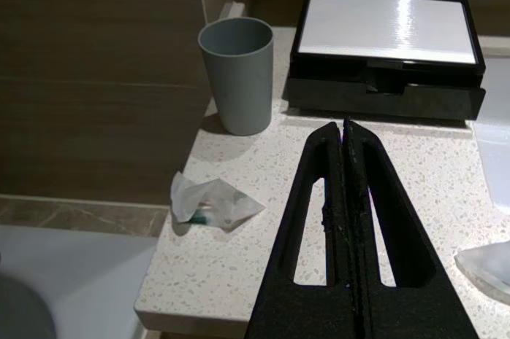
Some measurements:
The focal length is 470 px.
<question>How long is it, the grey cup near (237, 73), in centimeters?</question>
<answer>It measures roughly 12.7 centimeters.</answer>
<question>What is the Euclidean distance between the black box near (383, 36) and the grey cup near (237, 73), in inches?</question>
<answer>Roughly 7.7 inches.</answer>
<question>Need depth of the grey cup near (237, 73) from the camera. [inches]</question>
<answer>Close to 18.2 inches.</answer>
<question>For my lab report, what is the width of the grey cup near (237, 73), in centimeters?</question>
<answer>The grey cup near (237, 73): about 6.6 centimeters.</answer>
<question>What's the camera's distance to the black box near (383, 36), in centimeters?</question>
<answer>I'd estimate 55.4 centimeters.</answer>
